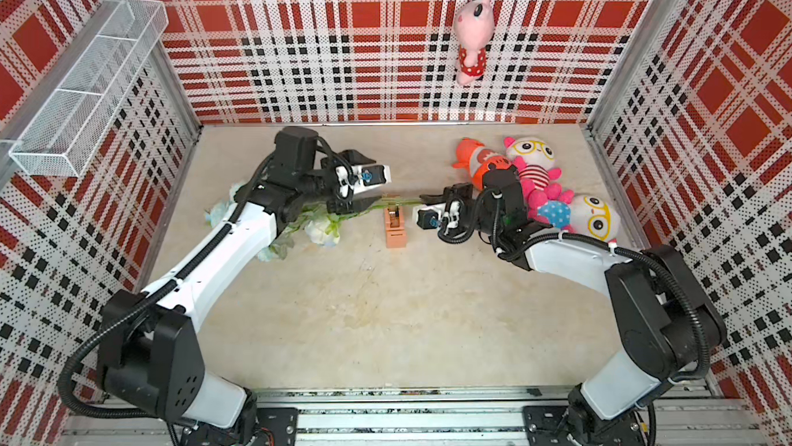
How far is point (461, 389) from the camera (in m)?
0.812
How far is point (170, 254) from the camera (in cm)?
97.9
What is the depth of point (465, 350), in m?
0.842
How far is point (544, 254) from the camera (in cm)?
63.5
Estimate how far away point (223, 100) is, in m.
1.211
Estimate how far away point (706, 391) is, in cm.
81.2
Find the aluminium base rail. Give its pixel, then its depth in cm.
(717, 430), 76.5 cm
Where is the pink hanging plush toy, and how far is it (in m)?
(473, 21), 0.914 m
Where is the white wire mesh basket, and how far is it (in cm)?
(128, 39), 79.6 cm
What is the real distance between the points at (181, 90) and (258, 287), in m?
0.594
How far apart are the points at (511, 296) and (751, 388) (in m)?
0.433
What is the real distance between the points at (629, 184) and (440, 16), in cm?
67.2
